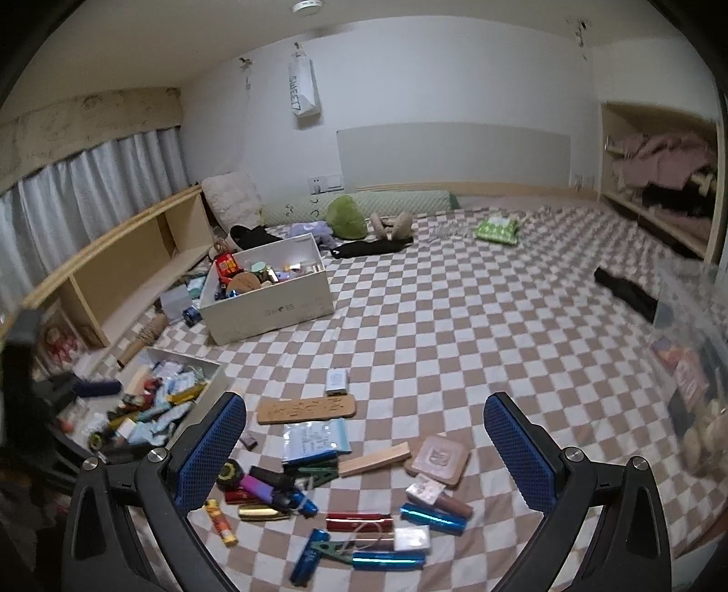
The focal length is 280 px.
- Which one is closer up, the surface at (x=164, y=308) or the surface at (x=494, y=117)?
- The surface at (x=164, y=308).
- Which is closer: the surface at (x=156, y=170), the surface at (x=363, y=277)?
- The surface at (x=363, y=277).
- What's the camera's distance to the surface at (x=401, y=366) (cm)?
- 49cm.
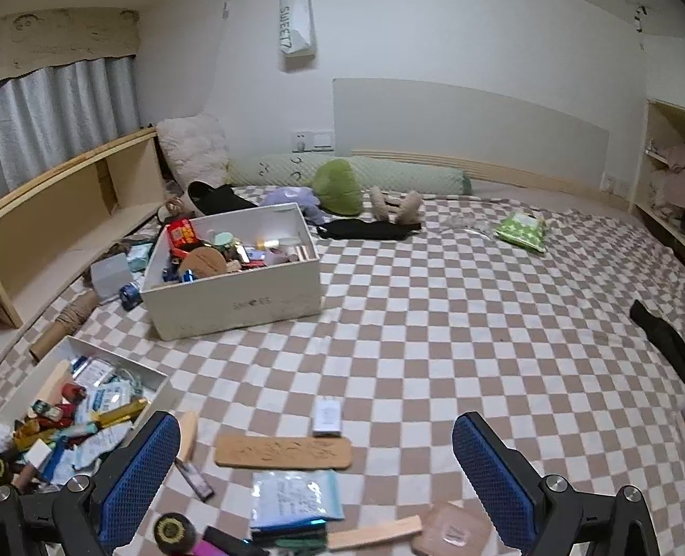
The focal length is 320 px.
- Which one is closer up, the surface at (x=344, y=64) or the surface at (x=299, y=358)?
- The surface at (x=299, y=358).
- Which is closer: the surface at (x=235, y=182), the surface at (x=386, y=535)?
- The surface at (x=386, y=535).
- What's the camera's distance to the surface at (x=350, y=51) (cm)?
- 98cm.
